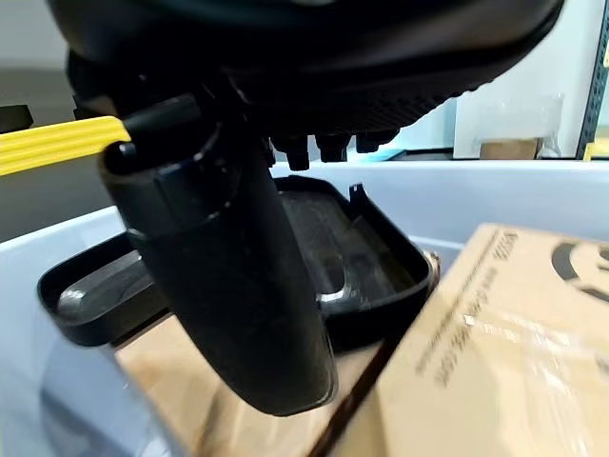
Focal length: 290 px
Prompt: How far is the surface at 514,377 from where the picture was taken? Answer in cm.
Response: approximately 12.7 centimeters

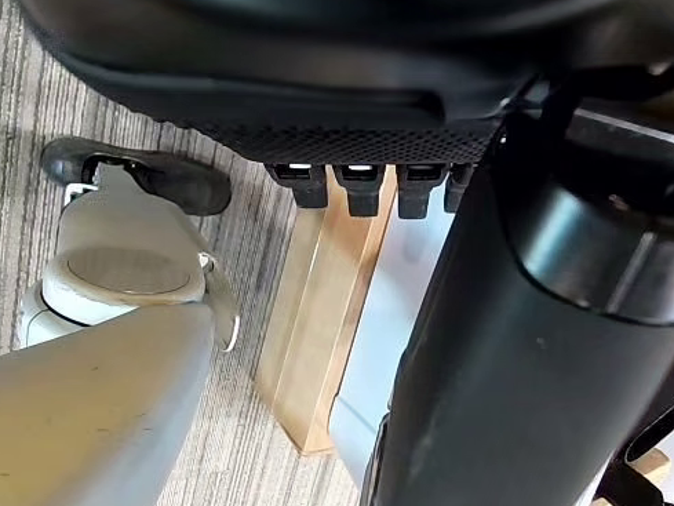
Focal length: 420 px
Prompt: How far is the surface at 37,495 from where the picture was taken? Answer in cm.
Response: approximately 11.2 centimeters

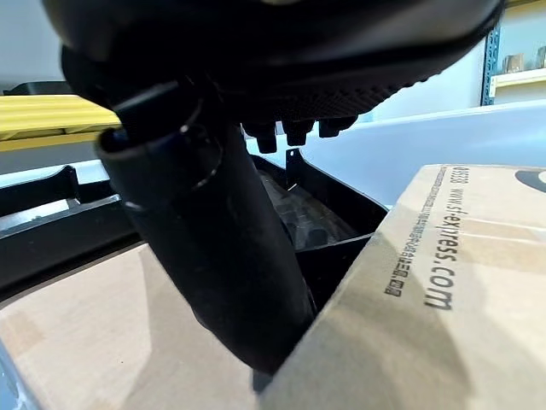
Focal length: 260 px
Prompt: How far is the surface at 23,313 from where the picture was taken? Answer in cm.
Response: approximately 13.6 centimeters

